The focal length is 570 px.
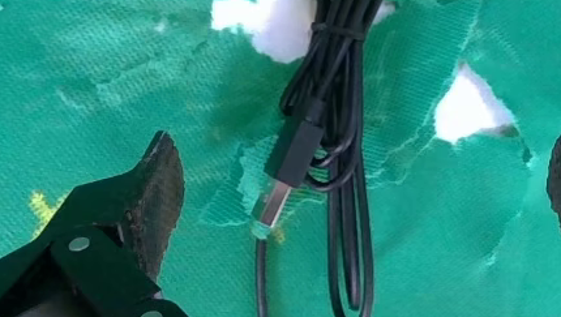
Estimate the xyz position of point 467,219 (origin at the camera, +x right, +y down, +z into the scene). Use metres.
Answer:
(0.062, 0.020, 0.186)

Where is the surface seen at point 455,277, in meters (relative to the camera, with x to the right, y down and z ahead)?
(0.058, 0.039, 0.188)

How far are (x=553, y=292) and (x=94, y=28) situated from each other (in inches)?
6.83

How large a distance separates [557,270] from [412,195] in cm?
6.5

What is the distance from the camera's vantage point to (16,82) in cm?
15.0

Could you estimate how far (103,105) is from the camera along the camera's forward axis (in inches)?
6.11

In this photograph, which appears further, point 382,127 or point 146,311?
point 382,127

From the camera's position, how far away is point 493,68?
18.0 cm

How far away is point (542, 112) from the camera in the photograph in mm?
186

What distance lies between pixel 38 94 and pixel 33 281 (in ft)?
0.217

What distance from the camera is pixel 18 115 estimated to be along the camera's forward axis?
15.1 cm

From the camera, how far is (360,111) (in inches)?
6.24

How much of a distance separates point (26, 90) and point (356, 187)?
3.61 inches

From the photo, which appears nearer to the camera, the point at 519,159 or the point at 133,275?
the point at 133,275

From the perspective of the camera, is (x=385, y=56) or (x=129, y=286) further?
(x=385, y=56)

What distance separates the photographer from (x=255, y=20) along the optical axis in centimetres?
16.0

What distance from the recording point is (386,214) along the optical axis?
17.9cm

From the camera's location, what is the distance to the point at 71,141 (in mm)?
155

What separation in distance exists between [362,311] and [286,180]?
0.048m

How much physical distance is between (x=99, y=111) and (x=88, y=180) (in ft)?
0.061

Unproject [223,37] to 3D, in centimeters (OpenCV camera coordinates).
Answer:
(-1.6, -3.4, 15.9)
